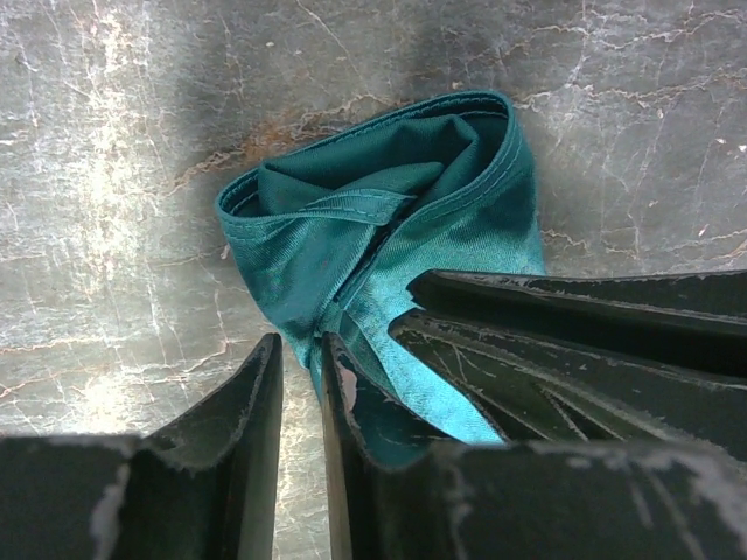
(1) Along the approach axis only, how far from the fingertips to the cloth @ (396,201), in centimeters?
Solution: 1.6
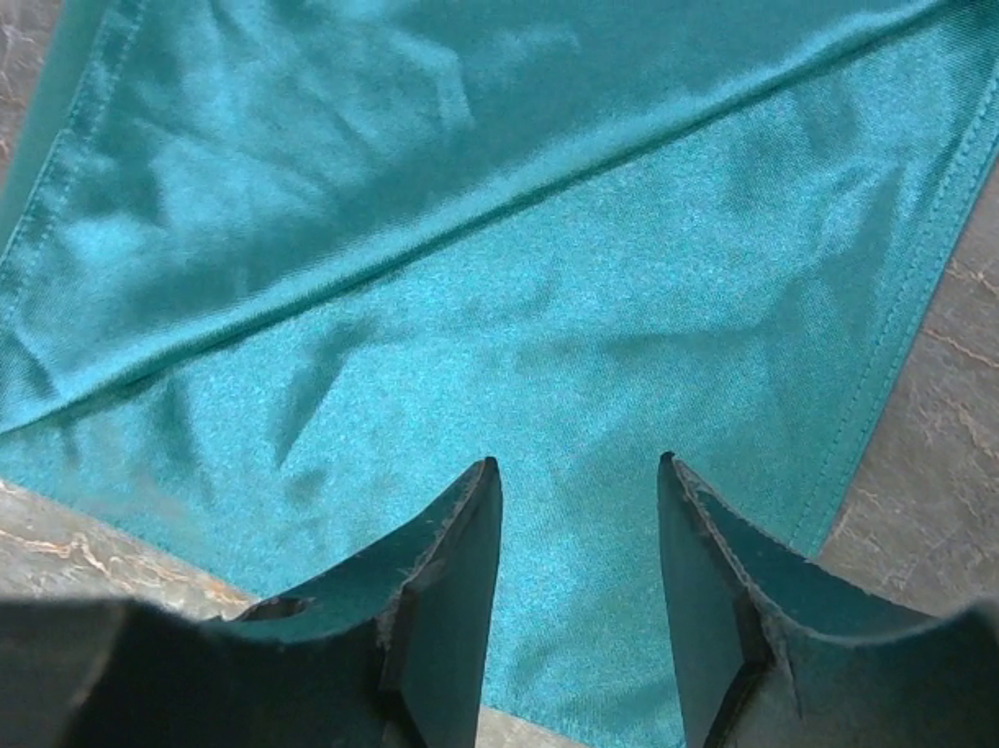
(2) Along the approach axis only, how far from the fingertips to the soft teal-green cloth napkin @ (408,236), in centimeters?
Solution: 7.4
